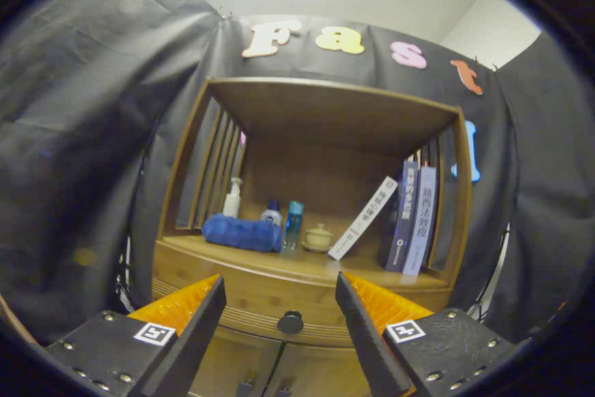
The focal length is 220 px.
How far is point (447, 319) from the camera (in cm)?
6.0
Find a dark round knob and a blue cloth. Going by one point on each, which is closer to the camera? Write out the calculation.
Dark round knob: at (292, 320), depth ≈ 26.5 cm
Blue cloth: at (252, 235), depth ≈ 44.2 cm
Compare the depths: 26.5 < 44.2
Closer: dark round knob
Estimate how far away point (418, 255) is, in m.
0.364
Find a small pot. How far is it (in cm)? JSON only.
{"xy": [319, 236], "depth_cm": 56.0}
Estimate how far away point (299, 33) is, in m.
0.881
